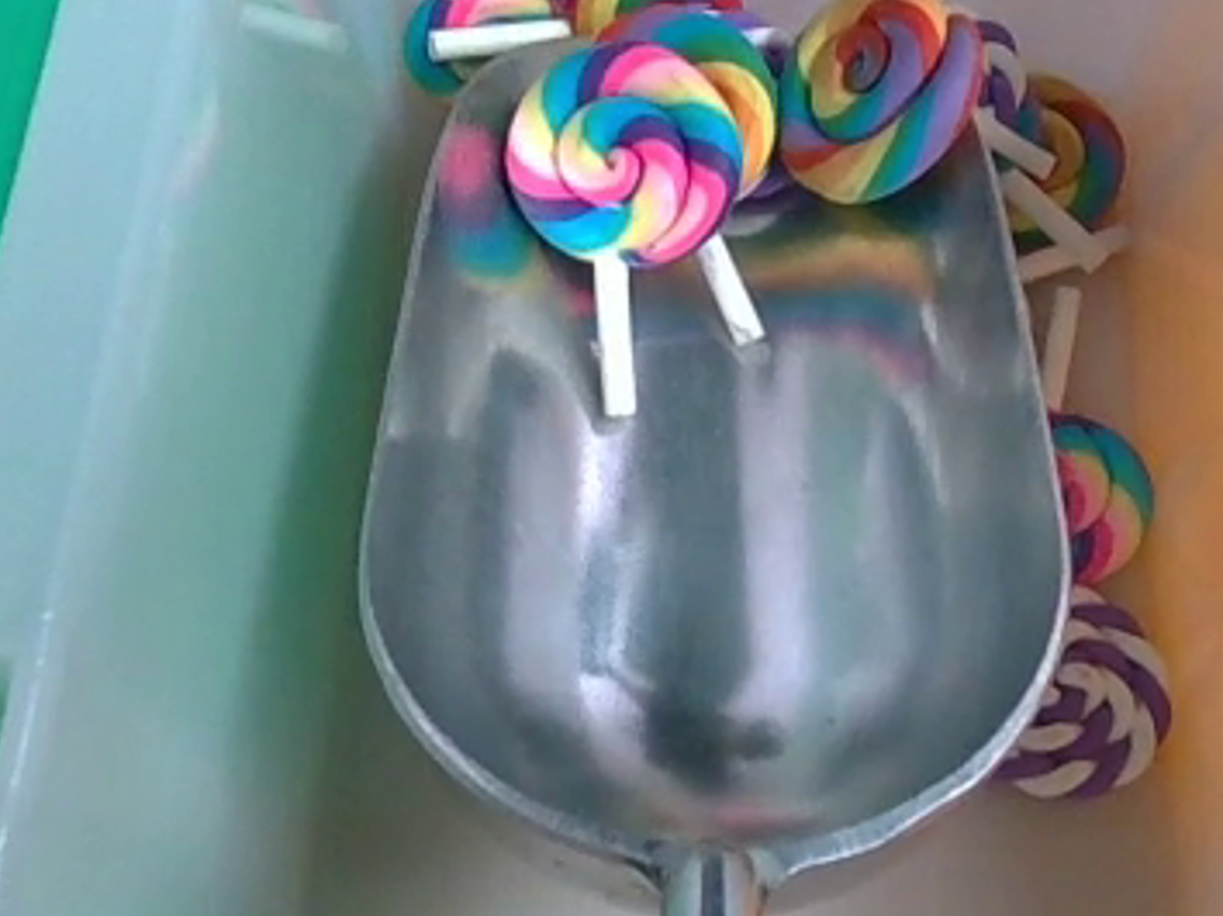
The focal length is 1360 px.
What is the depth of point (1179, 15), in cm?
15.2
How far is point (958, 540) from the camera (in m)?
0.114
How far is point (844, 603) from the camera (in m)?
0.113
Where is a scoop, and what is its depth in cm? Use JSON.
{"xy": [734, 627], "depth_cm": 11.3}
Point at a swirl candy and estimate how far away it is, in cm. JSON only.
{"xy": [1103, 720], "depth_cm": 15.3}
